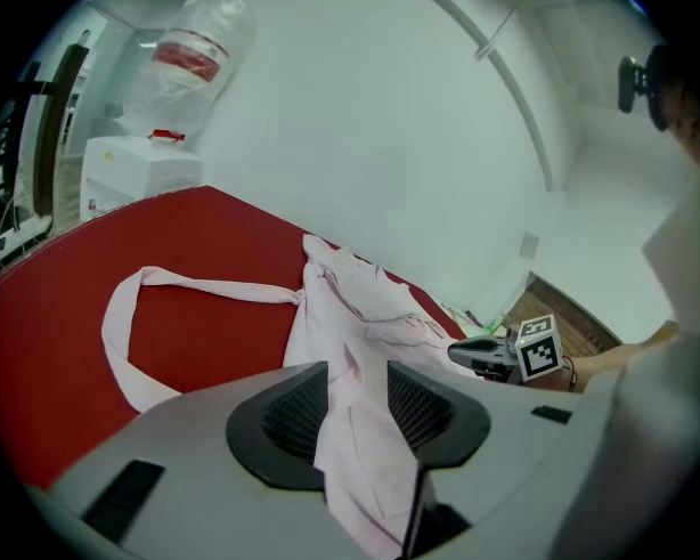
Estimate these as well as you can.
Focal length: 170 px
In this image, which is closer: the spot at pixel (309, 400) or the garment near (352, 299)?
=> the spot at pixel (309, 400)
Which of these is closer to the viewer: the spot at pixel (202, 297) or the spot at pixel (304, 124)?
=> the spot at pixel (202, 297)
What's the camera depth reading for the spot at pixel (312, 321)? Round it. Write numbers in words.
=> nine inches
How much farther into the scene does the spot at pixel (290, 259) lie than the spot at pixel (440, 378)? Round it. Write numbers in words.
=> twelve inches
how far away is the spot at pixel (455, 286) from the camera in this shot
Round it. Write numbers in words.
=> forty-two inches
Calculate the distance from the garment near (352, 299) to the spot at pixel (202, 297). Round it. Write numbers in words.
=> ten inches
What is the Euclidean distance between the spot at pixel (309, 400) and the spot at pixel (290, 259)? Round it. Write numbers in words.
=> thirteen inches
